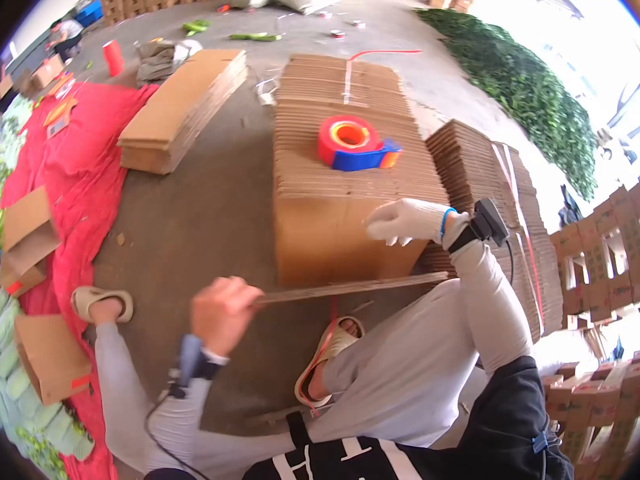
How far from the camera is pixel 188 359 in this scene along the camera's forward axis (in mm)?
235

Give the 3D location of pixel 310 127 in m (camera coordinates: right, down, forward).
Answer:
(-0.023, -0.261, 0.531)

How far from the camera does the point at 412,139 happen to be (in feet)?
1.879

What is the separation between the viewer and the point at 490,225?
0.282 meters

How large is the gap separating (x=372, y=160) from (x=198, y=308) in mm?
430

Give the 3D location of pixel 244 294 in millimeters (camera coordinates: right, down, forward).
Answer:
(-106, 76, 326)

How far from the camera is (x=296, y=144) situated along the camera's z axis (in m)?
0.512

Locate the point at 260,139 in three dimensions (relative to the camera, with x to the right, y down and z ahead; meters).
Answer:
(-0.236, -0.398, 0.896)

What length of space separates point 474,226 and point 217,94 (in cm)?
99.2

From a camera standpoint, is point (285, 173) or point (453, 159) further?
point (453, 159)

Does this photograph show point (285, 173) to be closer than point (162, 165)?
Yes

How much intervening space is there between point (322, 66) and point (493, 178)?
0.647 m

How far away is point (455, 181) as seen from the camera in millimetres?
609

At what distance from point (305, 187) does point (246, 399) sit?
0.579m

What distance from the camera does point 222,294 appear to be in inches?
12.16

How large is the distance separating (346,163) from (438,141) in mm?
387

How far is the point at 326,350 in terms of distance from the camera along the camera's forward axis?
581 millimetres

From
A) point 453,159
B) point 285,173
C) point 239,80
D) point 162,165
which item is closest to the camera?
point 285,173

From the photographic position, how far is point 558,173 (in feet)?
3.891

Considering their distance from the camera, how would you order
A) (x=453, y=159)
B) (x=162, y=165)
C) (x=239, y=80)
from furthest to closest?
(x=239, y=80) > (x=162, y=165) > (x=453, y=159)

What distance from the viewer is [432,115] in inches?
43.82

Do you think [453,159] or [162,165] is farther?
[162,165]

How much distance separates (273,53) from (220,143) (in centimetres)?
83.4
